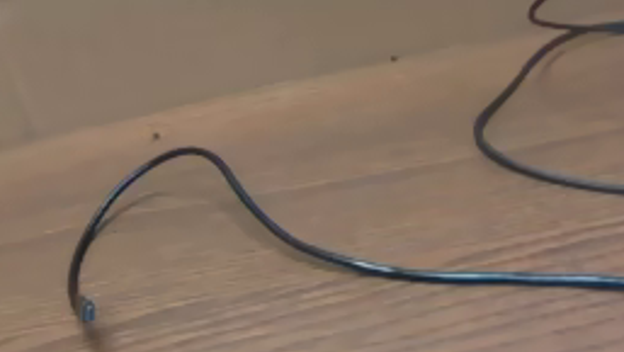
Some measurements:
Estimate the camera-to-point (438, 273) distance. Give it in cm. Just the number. 40
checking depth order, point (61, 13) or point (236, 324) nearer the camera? point (236, 324)
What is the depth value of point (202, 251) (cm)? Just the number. 45
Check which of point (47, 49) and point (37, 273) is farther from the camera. point (47, 49)
